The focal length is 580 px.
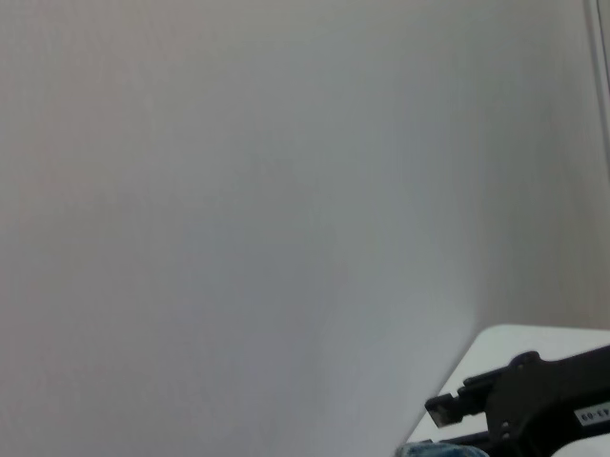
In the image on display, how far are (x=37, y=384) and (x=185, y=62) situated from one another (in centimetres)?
20.8

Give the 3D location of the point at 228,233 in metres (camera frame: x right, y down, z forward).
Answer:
(-0.047, 0.001, 0.393)

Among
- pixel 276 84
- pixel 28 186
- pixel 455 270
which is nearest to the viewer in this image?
pixel 28 186

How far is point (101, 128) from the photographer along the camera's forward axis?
0.33 metres

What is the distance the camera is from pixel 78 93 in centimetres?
31.8

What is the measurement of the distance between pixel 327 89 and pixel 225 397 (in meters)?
0.25

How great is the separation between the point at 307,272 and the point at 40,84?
0.755 feet

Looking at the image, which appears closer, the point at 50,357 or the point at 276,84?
the point at 50,357

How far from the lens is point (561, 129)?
812 millimetres

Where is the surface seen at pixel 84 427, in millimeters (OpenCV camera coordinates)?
(-118, 109, 324)

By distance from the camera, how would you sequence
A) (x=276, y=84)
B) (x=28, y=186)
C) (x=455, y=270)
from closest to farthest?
(x=28, y=186), (x=276, y=84), (x=455, y=270)

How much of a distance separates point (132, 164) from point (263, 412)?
202mm

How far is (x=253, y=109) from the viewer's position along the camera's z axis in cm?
41.0

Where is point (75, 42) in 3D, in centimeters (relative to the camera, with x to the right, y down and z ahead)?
(-12.0, -10.3, 31.8)

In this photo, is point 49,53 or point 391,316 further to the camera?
point 391,316

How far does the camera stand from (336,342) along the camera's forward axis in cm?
47.8

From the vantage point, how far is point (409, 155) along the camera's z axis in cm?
55.0

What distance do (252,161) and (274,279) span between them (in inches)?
3.45

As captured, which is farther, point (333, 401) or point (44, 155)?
point (333, 401)

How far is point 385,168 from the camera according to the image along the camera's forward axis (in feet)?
1.71

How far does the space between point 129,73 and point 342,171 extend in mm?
198

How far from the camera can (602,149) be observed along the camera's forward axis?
3.046 feet

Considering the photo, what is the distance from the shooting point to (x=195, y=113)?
14.73 inches
